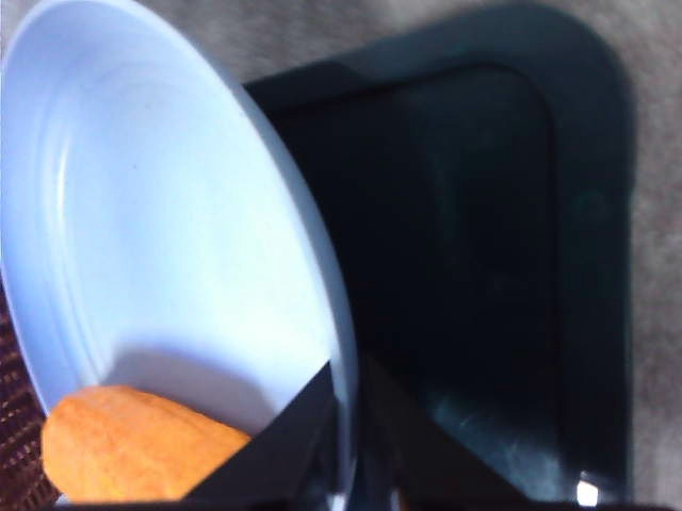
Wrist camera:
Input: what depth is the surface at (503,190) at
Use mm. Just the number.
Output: 106
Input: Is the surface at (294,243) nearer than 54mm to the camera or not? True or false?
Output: False.
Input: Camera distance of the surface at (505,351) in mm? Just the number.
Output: 111
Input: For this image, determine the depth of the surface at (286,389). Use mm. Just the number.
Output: 143
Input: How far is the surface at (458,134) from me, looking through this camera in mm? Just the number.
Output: 110
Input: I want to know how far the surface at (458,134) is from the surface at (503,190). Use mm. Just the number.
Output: 16
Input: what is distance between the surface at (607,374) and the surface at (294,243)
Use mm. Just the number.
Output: 79
